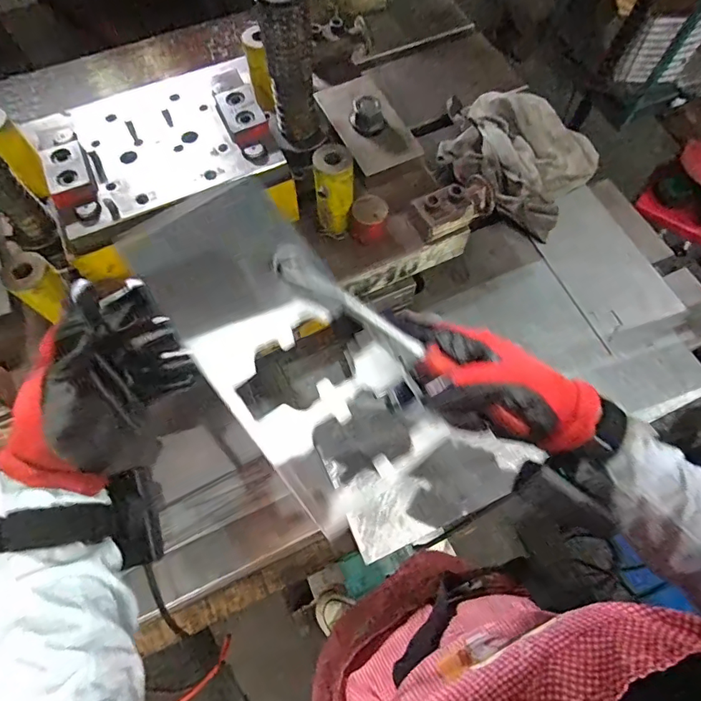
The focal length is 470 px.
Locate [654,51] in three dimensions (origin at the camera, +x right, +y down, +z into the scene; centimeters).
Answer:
(119.6, -117.7, 185.6)

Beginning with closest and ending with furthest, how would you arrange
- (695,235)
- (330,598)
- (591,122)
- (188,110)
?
(188,110) < (695,235) < (330,598) < (591,122)

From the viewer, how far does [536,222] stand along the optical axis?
2.257 ft

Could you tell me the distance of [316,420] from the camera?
34.0 centimetres

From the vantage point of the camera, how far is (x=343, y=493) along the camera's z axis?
0.562 metres

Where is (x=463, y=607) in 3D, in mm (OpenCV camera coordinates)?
(110, 252, 462)

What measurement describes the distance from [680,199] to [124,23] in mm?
2025

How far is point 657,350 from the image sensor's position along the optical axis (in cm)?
62.8

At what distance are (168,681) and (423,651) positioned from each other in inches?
50.67

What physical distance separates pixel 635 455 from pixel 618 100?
8.257 ft

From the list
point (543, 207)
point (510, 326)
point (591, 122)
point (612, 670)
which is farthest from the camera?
point (591, 122)

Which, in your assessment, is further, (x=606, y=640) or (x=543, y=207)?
(x=543, y=207)

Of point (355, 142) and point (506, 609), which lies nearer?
point (506, 609)

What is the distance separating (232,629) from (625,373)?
1161 millimetres

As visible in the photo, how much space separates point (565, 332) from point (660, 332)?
0.416ft

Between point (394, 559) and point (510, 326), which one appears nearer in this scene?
point (510, 326)

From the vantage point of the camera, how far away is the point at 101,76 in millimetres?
1139

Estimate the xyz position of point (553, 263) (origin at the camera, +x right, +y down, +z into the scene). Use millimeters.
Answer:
(294, -126, 684)

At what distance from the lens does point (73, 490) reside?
30.6 centimetres

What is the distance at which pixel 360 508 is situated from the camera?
1.816 feet

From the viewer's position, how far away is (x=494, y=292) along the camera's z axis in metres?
0.644

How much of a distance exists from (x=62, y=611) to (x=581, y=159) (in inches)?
32.22

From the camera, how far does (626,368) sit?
2.046ft
